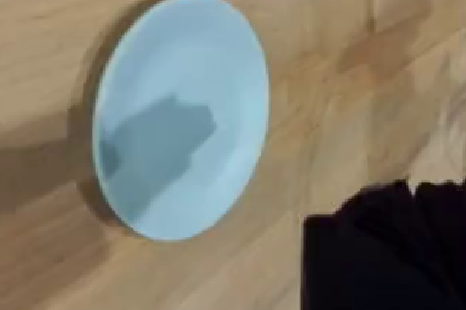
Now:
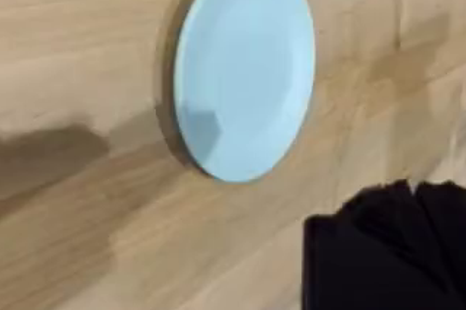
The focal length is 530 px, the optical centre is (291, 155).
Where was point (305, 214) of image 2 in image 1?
[272, 224]
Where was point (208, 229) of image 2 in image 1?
[154, 263]
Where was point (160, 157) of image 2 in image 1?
[83, 201]
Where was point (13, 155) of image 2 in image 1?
out of view
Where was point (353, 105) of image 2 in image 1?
[321, 101]
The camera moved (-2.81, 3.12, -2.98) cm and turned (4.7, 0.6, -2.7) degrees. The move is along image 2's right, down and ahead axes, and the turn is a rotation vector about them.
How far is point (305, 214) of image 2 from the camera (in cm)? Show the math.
Match in image 1: (272, 224)
Lens distortion: small
Corrected for the turn = (272, 224) rotated by (-4.7, -0.6, 2.7) degrees = (262, 268)
Shift in y = 268 − 214 = 54 px
Pixels from centre = 268 − 155 = 113 px
Depth = (focal length × move down − pixels from centre × move ahead) ÷ shift = (530 × 3.12 − 113 × (-2.98)) ÷ 54 = (1653.6 − (-336.74)) ÷ 54 = 1990.34 ÷ 54 = 36.9 cm
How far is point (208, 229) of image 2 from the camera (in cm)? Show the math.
Match in image 1: (154, 263)
Lens distortion: small
Corrected for the turn = (154, 263) rotated by (-4.7, -0.6, 2.7) degrees = (139, 303)
Shift in y = 303 − 229 = 74 px
Pixels from centre = 303 − 155 = 148 px
Depth = (focal length × move down − pixels from centre × move ahead) ÷ shift = (530 × 3.12 − 148 × (-2.98)) ÷ 74 = (1653.6 − (-441.04)) ÷ 74 = 2094.64 ÷ 74 = 28.3 cm
